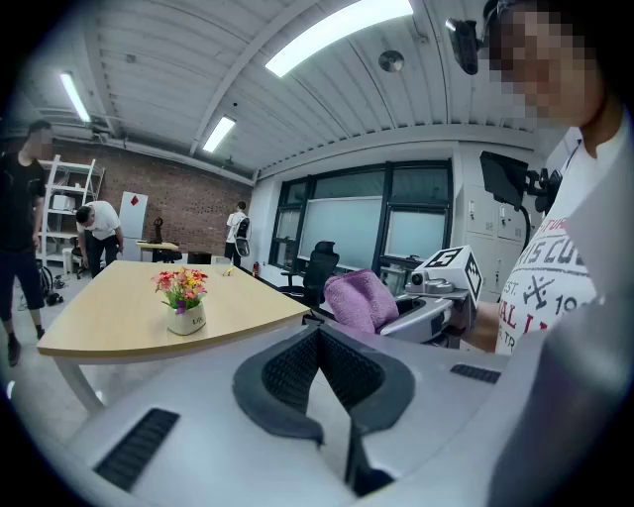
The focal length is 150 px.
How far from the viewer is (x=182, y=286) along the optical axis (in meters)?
0.349

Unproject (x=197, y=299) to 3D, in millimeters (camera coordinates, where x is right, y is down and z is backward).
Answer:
(-397, 154, -407)

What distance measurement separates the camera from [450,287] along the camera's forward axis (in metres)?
0.140

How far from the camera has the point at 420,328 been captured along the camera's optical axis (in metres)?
0.120

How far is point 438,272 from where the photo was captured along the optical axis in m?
0.167

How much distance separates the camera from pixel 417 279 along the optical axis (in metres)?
0.185

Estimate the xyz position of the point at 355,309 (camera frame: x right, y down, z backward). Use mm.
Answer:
(36, 54, -137)

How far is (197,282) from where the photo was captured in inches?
14.96

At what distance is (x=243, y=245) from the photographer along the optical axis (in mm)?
3241

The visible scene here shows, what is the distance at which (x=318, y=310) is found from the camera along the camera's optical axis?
2547mm

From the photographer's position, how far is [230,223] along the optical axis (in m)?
3.019
